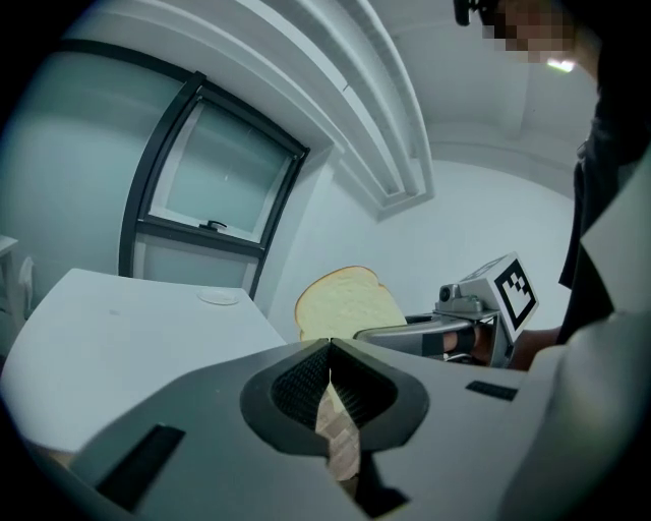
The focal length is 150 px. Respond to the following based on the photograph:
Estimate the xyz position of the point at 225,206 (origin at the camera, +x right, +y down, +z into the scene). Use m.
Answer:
(-0.669, -0.362, 0.872)

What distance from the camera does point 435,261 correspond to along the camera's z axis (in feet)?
4.134

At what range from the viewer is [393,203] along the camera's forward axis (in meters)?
1.609

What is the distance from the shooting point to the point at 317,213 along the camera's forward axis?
3.291ft

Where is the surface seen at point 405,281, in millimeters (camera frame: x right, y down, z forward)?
(768, 200, 1406)

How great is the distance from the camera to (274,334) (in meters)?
0.516

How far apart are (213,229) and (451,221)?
1.965m

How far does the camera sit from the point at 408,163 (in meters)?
1.073

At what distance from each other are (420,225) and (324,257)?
1.027m

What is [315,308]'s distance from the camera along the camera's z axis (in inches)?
5.81

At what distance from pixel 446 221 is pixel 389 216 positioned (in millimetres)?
600

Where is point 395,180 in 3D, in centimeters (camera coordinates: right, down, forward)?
(70.7, -83.7, 141.4)

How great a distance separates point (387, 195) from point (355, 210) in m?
0.614

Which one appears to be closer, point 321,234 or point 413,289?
point 321,234

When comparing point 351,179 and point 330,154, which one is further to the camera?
point 351,179

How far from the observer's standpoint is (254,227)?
1070 millimetres

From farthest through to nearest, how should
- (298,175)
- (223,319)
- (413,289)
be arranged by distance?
(413,289)
(298,175)
(223,319)

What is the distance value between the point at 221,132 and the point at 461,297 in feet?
4.153

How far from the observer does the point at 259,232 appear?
1097mm

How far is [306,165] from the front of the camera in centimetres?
102.8

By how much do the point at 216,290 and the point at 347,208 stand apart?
3.655 ft

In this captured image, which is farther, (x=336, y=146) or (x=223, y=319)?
(x=336, y=146)

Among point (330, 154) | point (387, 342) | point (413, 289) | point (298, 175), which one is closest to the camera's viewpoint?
point (387, 342)
